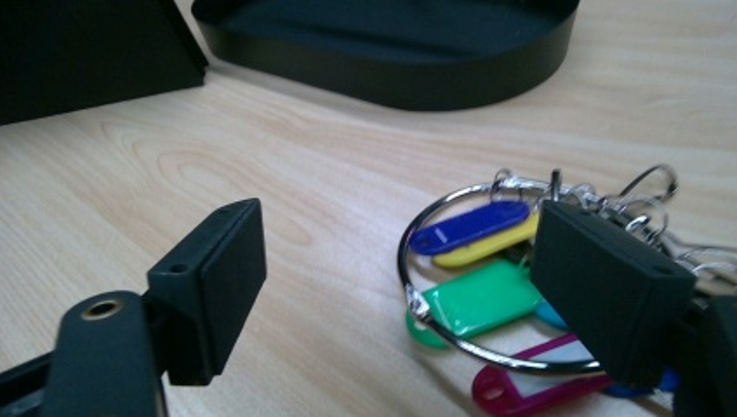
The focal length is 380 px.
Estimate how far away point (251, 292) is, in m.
0.088
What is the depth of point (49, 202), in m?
0.209
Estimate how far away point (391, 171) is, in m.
0.183
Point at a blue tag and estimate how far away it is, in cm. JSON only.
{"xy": [461, 230], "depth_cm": 14.2}
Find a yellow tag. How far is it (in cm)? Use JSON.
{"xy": [451, 259], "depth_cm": 13.3}
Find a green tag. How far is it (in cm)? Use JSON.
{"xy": [477, 301], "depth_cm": 12.5}
